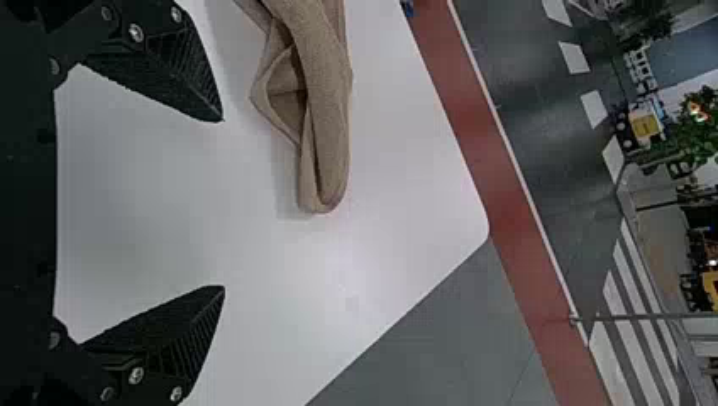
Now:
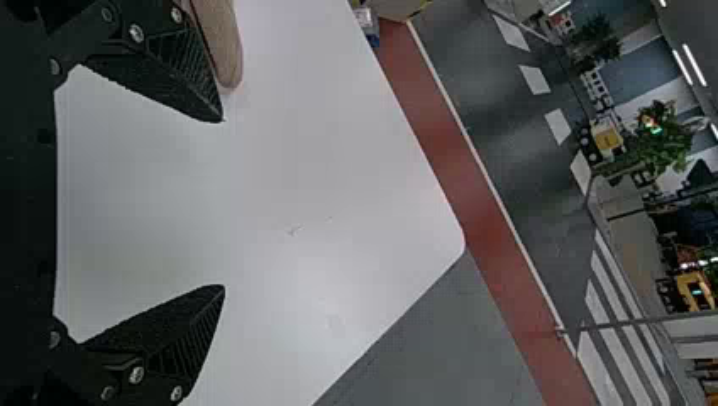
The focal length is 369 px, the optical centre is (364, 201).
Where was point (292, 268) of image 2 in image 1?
[313, 250]
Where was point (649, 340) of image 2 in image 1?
[665, 335]
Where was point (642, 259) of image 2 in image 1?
[668, 253]
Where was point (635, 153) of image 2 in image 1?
[676, 141]
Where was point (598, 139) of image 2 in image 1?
[636, 125]
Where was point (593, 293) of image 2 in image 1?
[612, 284]
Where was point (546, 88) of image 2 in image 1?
[585, 67]
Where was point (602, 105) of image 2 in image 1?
[644, 88]
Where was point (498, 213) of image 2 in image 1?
[522, 197]
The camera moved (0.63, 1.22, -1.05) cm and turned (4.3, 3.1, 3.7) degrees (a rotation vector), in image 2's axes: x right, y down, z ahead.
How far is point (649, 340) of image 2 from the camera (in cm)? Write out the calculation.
In image 1: (665, 335)
Lens distortion: small
Without the rotation = (665, 335) rotated by (-4.3, -3.1, -3.7) degrees = (649, 342)
Shift in y = 342 − 340 = 2 px, too small to triangulate
Depth by eye ≈ 532.0 cm
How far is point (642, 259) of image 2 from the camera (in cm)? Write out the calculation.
In image 1: (668, 253)
Lens distortion: small
Without the rotation = (668, 253) rotated by (-4.3, -3.1, -3.7) degrees = (642, 260)
Shift in y = 260 − 259 = 1 px, too small to triangulate
Depth by eye ≈ 727.4 cm
